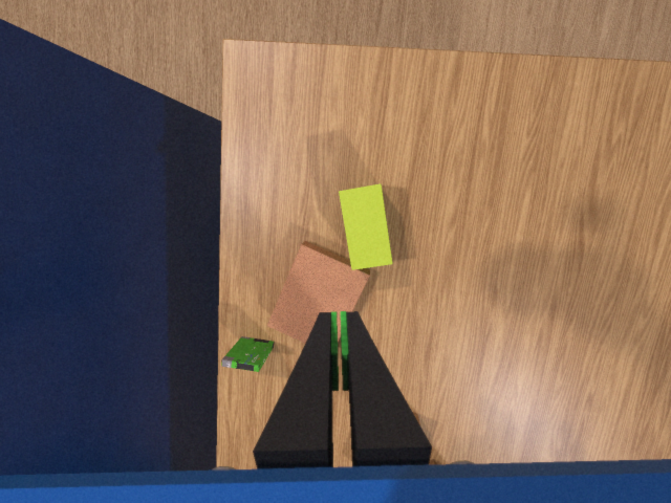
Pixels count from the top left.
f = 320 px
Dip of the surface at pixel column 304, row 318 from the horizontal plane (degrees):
0°
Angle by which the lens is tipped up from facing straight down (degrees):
12°
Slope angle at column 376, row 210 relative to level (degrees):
0°
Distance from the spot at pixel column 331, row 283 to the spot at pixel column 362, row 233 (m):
0.09 m
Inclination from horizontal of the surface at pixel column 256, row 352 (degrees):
90°
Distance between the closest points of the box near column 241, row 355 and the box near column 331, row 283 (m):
0.03 m
